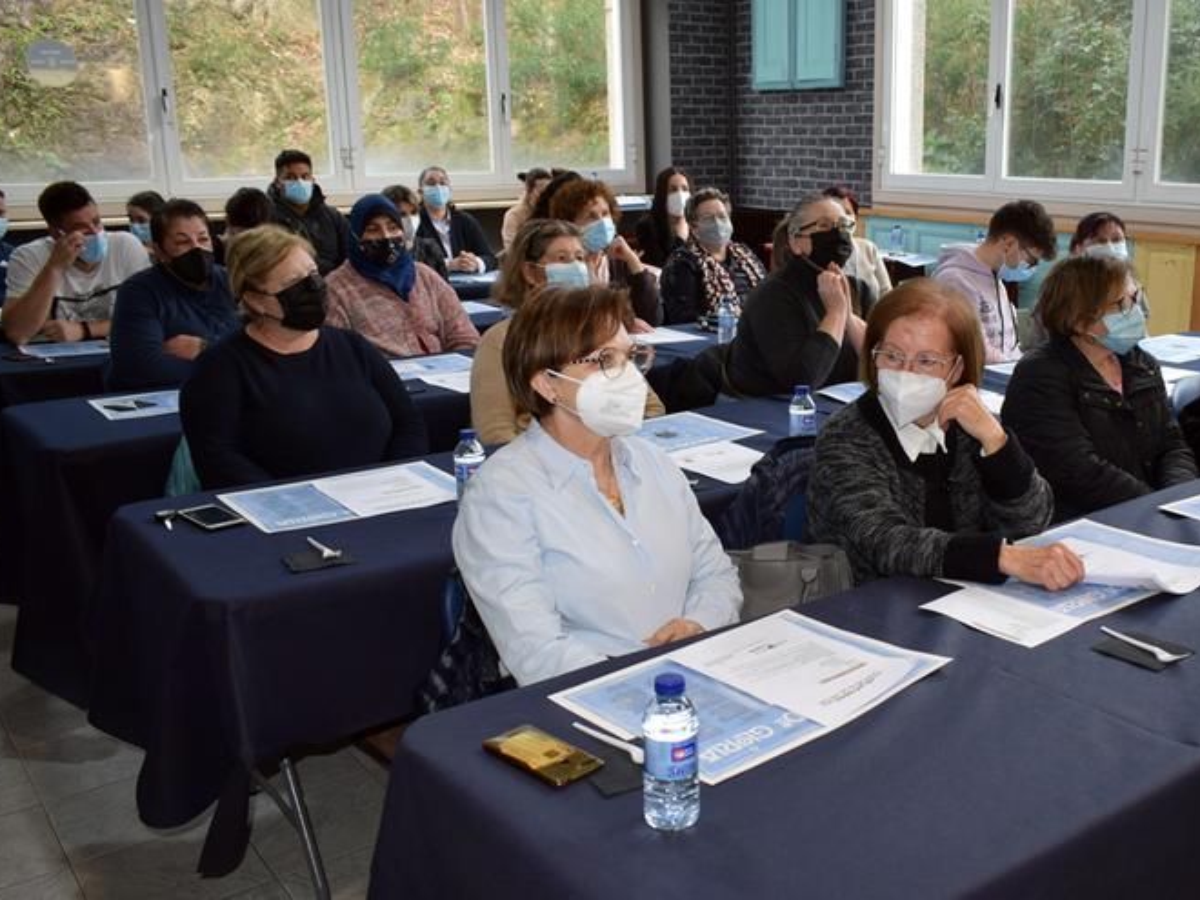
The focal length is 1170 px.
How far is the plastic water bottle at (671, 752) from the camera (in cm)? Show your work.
Opposite edges: (669, 671), (672, 831)
Real span ≈ 16.5 cm
Span in the image = √((672 - 669)² + (831 - 671)²) = 160 px
Distance from the camera = focal length × real span / span in the image = 1170 × 16.5 / 160 = 120.7 cm
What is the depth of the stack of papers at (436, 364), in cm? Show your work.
Opposite edges: (394, 369), (472, 361)
Real span ≈ 26.6 cm
Span in the image = √((472 - 394)² + (369 - 361)²) = 78 px
Distance from the camera = focal length × real span / span in the image = 1170 × 26.6 / 78 = 399.0 cm
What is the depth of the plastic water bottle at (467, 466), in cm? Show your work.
Opposite edges: (477, 433), (457, 493)
Real span ≈ 13.8 cm
Span in the image = √((477 - 457)² + (493 - 433)²) = 63 px
Distance from the camera = focal length × real span / span in the image = 1170 × 13.8 / 63 = 256.3 cm
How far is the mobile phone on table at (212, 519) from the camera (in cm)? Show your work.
Opposite edges: (177, 514), (246, 522)
Real span ≈ 13.9 cm
Span in the image = √((246 - 177)² + (522 - 514)²) = 69 px
Distance from the camera = focal length × real span / span in the image = 1170 × 13.9 / 69 = 235.7 cm
